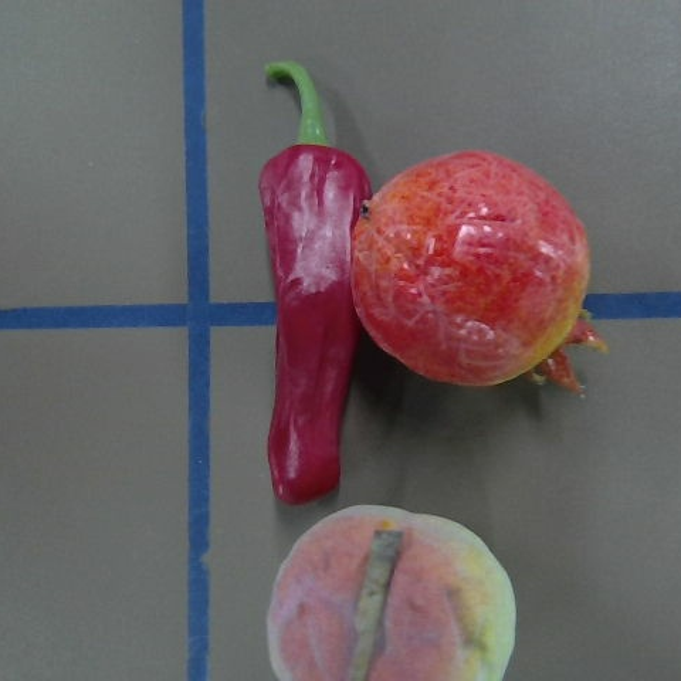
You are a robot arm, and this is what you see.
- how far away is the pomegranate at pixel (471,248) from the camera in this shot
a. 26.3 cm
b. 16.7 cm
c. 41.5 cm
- b
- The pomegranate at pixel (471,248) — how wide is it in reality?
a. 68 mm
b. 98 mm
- a
